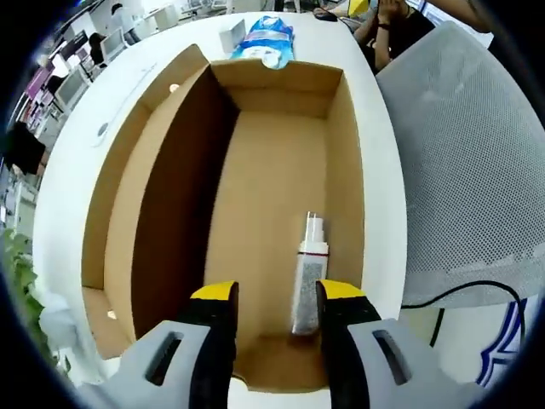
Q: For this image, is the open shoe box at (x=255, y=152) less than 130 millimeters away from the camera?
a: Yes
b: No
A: b
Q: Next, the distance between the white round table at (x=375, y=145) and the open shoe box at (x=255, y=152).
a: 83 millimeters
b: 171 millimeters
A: b
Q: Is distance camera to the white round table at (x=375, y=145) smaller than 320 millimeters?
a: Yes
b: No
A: a
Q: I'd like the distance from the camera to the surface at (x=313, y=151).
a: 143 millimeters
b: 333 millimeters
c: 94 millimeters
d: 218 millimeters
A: d
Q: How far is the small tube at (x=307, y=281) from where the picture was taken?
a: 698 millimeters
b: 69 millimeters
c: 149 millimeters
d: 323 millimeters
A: c
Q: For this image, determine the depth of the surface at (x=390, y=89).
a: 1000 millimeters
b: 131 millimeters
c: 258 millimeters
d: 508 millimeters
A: c
